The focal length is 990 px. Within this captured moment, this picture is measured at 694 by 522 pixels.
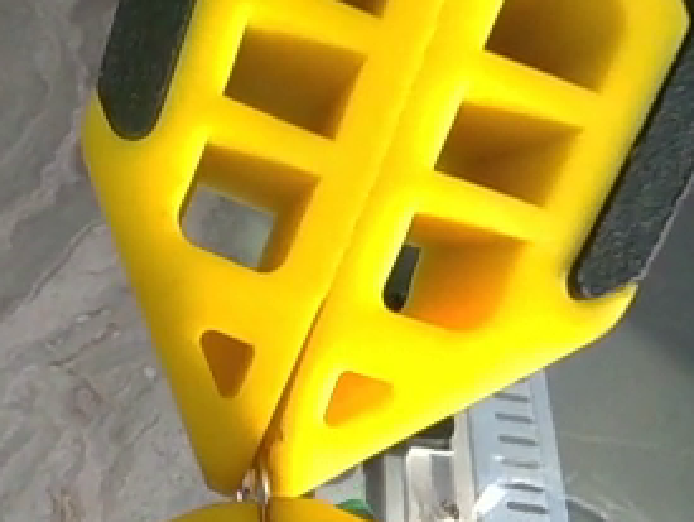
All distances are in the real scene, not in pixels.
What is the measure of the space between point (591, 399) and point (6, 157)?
31.2 centimetres

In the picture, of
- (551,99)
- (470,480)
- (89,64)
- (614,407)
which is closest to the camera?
(551,99)

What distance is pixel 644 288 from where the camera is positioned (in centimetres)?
53.4

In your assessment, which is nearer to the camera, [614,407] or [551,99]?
[551,99]

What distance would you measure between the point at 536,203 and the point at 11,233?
41.5 cm

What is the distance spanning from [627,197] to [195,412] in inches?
1.67

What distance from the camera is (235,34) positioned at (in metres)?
0.08

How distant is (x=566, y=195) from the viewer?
0.09 meters

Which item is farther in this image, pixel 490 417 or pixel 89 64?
pixel 89 64

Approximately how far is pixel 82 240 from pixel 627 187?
41.4 centimetres

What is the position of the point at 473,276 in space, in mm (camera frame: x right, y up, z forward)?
(11, -1, 94)

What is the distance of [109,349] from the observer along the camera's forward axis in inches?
17.18

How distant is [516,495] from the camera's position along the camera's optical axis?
439 millimetres

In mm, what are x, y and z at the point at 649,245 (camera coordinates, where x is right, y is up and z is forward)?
(26, 1, 89)

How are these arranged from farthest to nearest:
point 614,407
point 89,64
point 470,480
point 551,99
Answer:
point 89,64, point 614,407, point 470,480, point 551,99

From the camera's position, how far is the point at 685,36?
0.09 m

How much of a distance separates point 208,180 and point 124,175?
11 mm

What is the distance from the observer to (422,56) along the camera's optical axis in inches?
3.23

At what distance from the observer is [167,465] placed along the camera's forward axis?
40.8cm

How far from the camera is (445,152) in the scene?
0.10m

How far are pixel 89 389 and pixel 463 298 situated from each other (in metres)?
0.35

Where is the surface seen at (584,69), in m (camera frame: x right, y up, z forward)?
(0.021, 0.017, 0.088)

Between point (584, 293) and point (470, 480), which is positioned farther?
point (470, 480)
